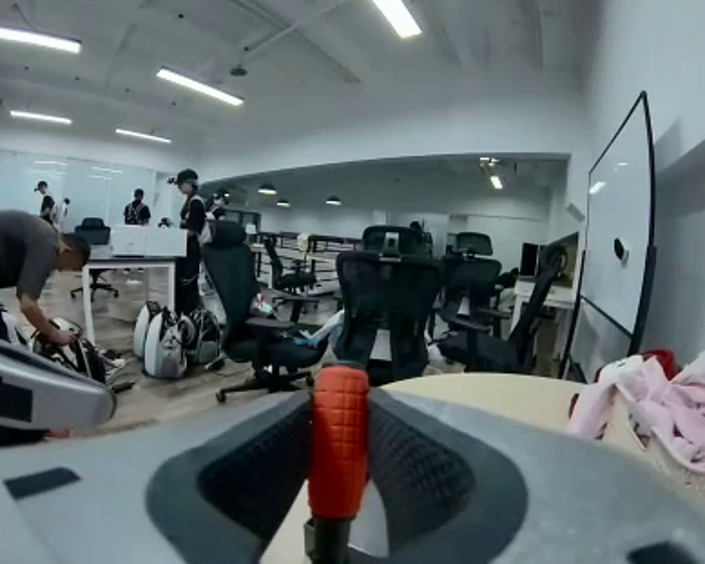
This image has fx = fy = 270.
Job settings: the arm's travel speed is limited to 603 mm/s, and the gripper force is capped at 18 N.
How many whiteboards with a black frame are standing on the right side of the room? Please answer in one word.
One
Distance between the red-handled screwdriver at pixel [338, 463] and the surface at [187, 392] please
Report lengths in cm.
187
Where along the depth axis is the red-handled screwdriver at pixel [338, 463], counting from the camera in cm?
10
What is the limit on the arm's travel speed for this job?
603 mm/s
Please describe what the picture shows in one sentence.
The picture shows a gripper holding an object with a red handle above a round table, with black office chairs, a whiteboard and several people in the room beyond.
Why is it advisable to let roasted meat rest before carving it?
Resting helps the meat retain its juices when it is carved.
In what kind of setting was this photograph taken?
It was taken indoors, in an office-like room with white walls.
